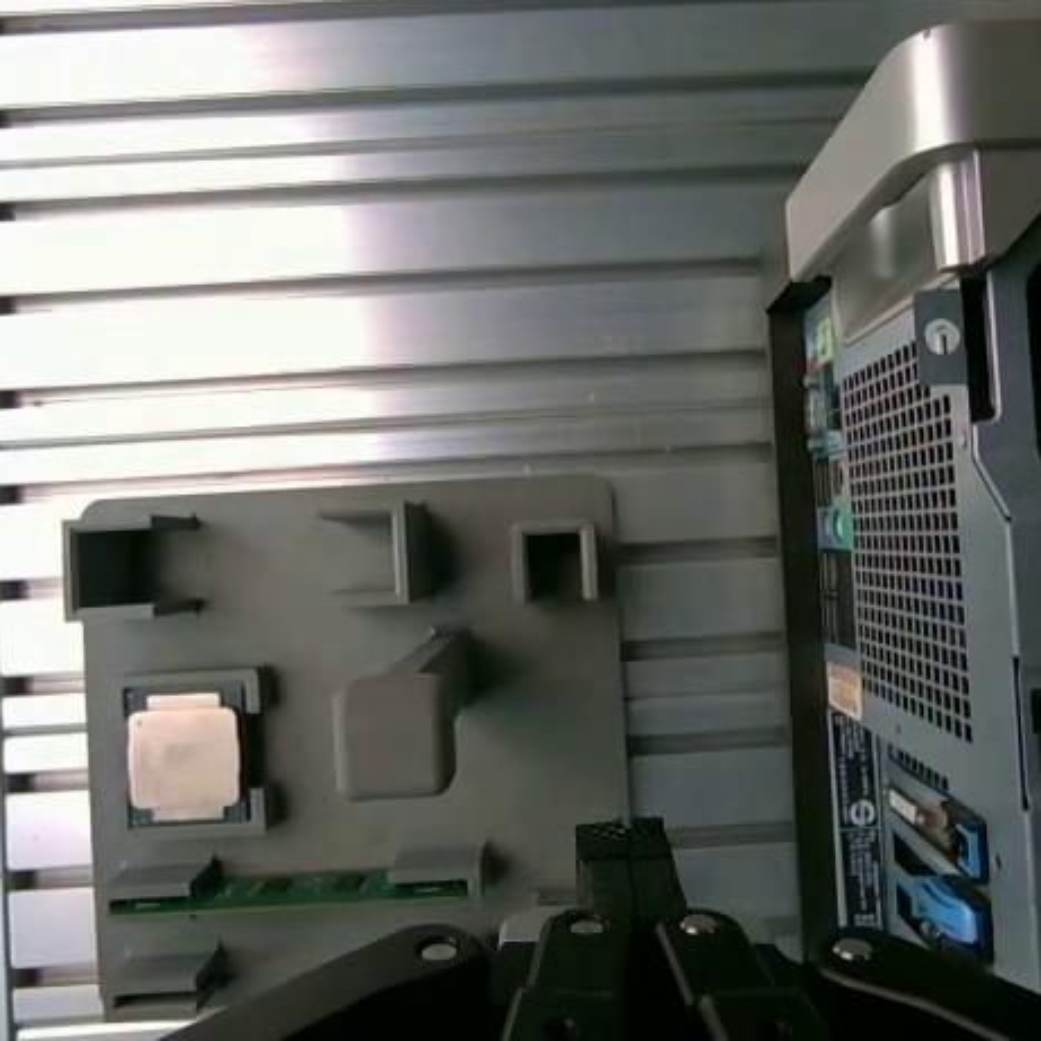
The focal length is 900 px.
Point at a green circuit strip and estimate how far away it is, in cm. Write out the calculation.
Position in the image: (321, 888)
Opposite edges: (115, 902), (465, 880)
Apparent size = sqrt((465 - 115)^2 + (902 - 880)^2) = 351 px
Actual size: about 13.3 cm
Depth = focal length * actual size / apparent size = 900 * 13.3 / 351 = 34.1 cm
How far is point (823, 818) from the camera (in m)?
0.357
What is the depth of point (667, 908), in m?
0.126
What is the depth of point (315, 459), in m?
0.374
